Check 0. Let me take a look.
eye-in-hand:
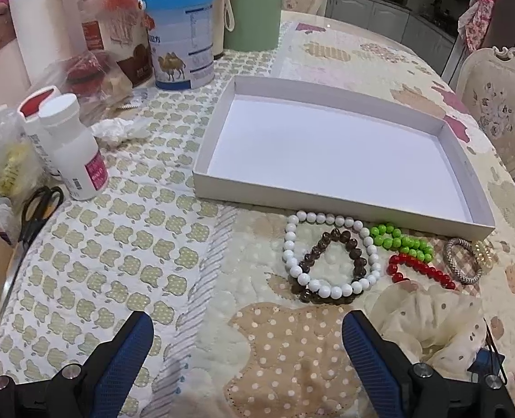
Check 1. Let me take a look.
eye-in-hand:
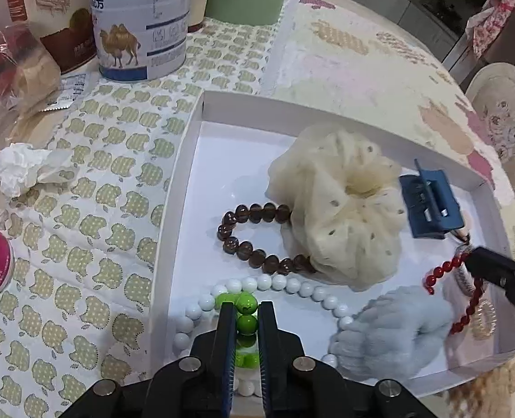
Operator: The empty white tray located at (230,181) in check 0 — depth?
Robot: 23.6 cm
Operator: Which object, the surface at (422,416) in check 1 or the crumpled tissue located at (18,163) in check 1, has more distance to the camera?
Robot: the crumpled tissue located at (18,163) in check 1
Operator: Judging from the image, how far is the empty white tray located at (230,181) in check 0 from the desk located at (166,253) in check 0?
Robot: 8.1 cm
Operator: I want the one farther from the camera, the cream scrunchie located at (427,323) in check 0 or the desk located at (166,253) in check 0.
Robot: the desk
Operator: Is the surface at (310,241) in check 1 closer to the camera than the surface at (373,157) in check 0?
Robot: yes
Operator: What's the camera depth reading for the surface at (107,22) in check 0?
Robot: 30.4 cm
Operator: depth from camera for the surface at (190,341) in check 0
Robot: 18.3 cm
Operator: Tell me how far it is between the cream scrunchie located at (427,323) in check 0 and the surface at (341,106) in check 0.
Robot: 31.3 cm
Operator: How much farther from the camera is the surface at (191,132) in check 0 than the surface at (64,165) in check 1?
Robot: 15.6 cm
